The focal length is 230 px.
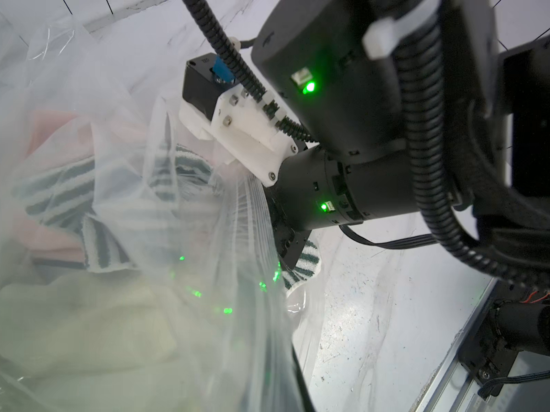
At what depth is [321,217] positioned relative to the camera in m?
0.157

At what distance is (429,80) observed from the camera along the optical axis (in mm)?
69

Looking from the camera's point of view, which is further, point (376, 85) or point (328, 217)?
point (328, 217)

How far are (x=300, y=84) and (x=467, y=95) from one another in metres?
0.052

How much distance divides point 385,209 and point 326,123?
64mm

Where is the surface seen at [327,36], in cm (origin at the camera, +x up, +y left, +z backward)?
(4.9, -1.6, -7.2)

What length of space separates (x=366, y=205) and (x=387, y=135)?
0.162 ft

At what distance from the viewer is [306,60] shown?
0.256 ft

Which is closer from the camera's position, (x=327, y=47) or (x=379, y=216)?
(x=327, y=47)

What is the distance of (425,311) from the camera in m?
0.359

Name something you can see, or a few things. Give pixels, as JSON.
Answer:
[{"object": "pink cloth", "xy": [54, 142]}]

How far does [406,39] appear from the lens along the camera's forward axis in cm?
6.3

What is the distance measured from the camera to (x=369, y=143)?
9.8 centimetres

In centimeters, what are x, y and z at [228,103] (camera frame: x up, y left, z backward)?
(6.1, 2.9, -14.5)

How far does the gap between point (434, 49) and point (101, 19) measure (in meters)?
0.472

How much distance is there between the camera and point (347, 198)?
139 millimetres

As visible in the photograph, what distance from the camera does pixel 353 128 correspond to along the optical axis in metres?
0.094

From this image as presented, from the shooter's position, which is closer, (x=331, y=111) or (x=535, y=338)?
(x=331, y=111)
